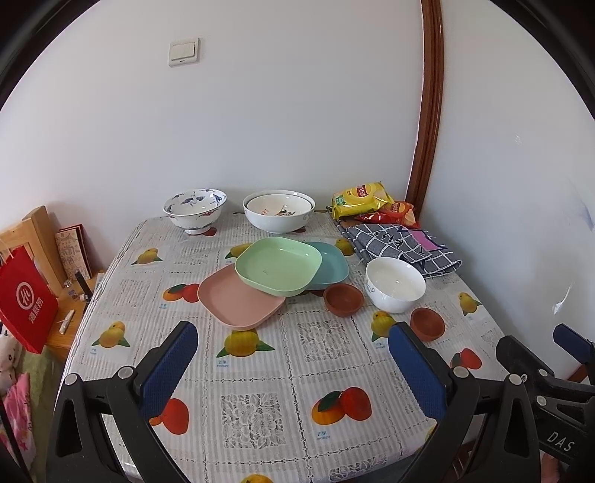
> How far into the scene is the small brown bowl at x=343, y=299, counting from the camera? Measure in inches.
16 inches
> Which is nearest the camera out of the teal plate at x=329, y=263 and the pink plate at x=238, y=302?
The pink plate
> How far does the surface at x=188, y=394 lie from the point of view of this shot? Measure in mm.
249 millimeters
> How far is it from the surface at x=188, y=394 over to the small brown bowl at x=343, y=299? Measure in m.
0.30 meters
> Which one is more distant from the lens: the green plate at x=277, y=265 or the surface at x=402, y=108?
The surface at x=402, y=108
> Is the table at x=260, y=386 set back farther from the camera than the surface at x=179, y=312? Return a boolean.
False
